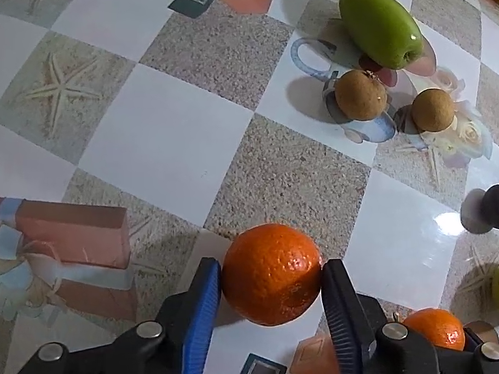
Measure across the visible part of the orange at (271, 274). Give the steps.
Real size: about 3.8 cm
Edge pixels: (271, 223), (271, 325)
Size in the image = 325 - 223 = 102 px
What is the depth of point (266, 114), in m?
0.164
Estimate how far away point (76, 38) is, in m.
0.153
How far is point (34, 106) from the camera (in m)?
0.141
